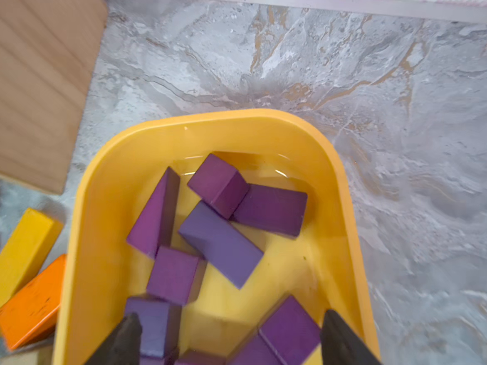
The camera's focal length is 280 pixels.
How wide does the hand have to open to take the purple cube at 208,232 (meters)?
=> Something like 0.029 m.
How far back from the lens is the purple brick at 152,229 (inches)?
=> The camera is 7.8 in from the purple brick at 152,229.
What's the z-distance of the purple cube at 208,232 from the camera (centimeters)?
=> Roughly 20.6 cm.
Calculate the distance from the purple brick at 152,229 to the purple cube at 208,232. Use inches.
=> I get 1.6 in.
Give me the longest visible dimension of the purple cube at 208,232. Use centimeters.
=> That's around 5.9 cm.
